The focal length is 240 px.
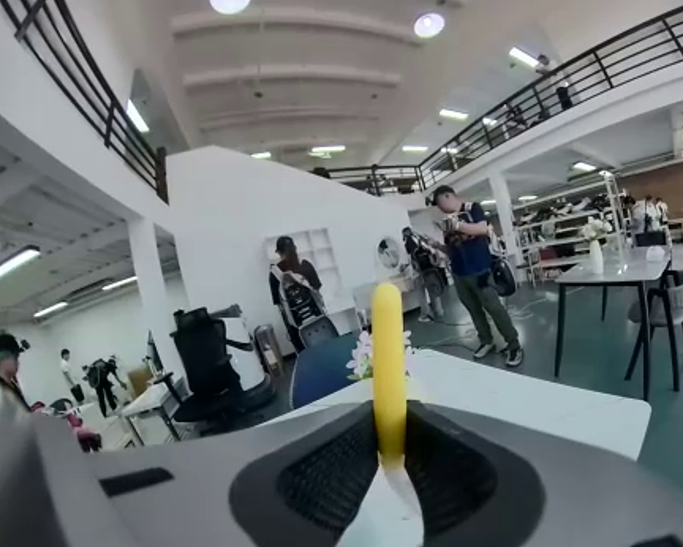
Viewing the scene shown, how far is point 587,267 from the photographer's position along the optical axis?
1082mm

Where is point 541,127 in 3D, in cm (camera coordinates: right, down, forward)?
(303.0, -243.5, 262.7)

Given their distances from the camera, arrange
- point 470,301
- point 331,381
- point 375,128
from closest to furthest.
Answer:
point 331,381, point 470,301, point 375,128

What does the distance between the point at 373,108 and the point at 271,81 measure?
118.14 inches

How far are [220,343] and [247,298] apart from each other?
4.769 ft

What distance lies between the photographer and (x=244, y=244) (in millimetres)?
3444

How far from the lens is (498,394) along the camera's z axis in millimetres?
414

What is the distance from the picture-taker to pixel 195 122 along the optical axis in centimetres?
525.6

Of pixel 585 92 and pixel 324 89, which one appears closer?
pixel 585 92

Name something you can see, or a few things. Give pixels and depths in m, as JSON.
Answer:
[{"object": "brush", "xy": [388, 359], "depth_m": 0.098}]

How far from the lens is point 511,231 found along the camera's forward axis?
12.198ft

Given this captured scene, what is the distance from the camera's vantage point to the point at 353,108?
6.164 metres

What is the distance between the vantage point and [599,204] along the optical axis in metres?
2.266

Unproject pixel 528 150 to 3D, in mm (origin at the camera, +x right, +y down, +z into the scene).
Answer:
(3059, -2176, 3020)

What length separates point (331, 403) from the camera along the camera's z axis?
63.0 centimetres

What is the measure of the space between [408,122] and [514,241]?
472.3cm

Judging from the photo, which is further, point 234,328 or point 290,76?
point 290,76

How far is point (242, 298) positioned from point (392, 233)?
102.68 inches
